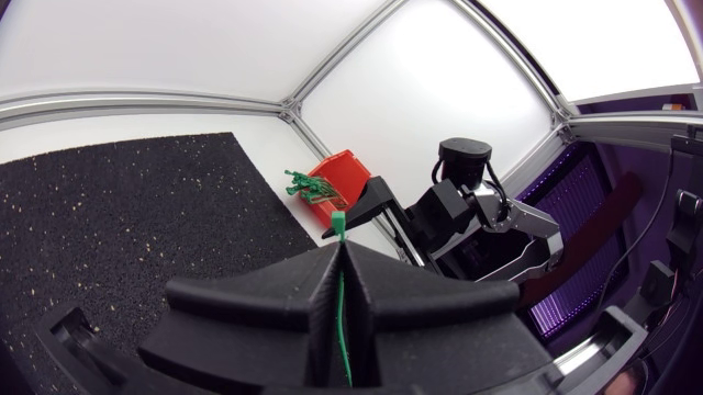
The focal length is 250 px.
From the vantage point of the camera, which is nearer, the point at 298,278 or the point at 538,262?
the point at 298,278

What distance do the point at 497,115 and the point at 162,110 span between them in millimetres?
933

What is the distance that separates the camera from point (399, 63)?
0.759 metres

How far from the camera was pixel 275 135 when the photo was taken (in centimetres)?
74.8

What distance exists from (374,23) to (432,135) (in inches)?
17.15

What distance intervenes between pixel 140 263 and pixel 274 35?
1.916 feet

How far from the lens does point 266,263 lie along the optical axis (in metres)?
0.387

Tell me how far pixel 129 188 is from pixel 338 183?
23.00 inches

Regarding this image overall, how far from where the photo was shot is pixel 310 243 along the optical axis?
513mm

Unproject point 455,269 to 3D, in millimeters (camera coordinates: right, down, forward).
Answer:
(683, 542, 1312)

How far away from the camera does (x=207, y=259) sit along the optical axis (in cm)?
30.6

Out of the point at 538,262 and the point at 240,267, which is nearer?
the point at 240,267

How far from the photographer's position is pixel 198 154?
0.425 m

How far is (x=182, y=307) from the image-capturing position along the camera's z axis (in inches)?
1.48

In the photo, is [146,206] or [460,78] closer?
[146,206]

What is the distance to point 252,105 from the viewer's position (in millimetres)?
685

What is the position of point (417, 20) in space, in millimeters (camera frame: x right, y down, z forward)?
(265, -549, 705)

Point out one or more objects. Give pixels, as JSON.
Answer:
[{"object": "red box", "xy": [335, 177]}, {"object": "tie", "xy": [338, 313]}]
